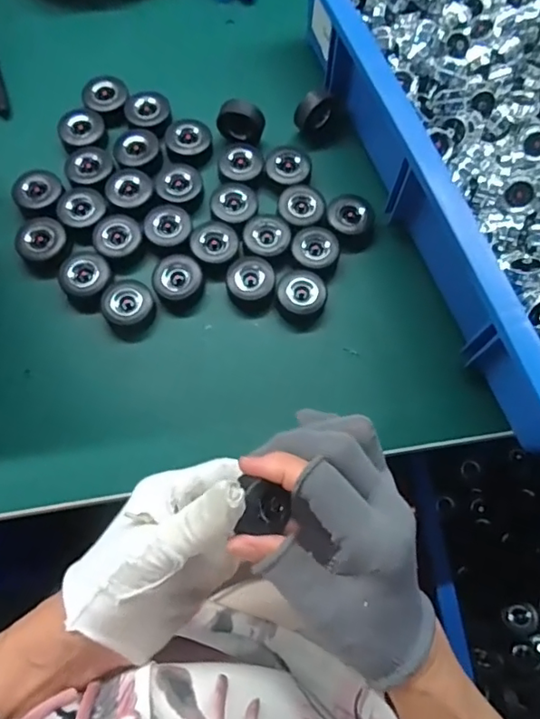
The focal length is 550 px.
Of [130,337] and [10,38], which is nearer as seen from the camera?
[130,337]

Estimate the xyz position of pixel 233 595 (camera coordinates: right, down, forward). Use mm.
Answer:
(-32, 203, 473)

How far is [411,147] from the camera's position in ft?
1.19

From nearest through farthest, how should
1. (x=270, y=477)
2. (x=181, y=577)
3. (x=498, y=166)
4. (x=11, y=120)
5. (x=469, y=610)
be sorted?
(x=270, y=477)
(x=181, y=577)
(x=498, y=166)
(x=11, y=120)
(x=469, y=610)

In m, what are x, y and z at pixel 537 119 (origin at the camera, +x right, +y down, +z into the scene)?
(0.197, -0.177, 0.405)

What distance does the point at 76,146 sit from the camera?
44.1 cm

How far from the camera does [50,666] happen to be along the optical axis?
30.0cm

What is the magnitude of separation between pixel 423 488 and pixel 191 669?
305 millimetres

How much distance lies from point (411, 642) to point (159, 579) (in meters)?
0.14

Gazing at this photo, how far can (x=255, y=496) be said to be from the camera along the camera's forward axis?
0.942ft

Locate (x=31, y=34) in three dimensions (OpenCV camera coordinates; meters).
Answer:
(-0.212, -0.288, 0.486)

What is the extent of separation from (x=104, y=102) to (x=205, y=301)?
0.19 m

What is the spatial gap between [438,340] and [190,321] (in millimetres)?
186

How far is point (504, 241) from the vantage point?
1.192 ft

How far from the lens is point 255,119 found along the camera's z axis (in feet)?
1.44

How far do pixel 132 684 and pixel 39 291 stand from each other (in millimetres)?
275

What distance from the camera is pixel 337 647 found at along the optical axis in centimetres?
29.0

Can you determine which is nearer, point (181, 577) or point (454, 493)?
point (181, 577)

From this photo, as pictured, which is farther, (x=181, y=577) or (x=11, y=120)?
(x=11, y=120)

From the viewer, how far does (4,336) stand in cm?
41.0

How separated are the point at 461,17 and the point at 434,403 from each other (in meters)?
0.29

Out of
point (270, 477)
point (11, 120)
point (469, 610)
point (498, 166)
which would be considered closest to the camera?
point (270, 477)

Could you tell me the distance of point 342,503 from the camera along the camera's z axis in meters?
0.28
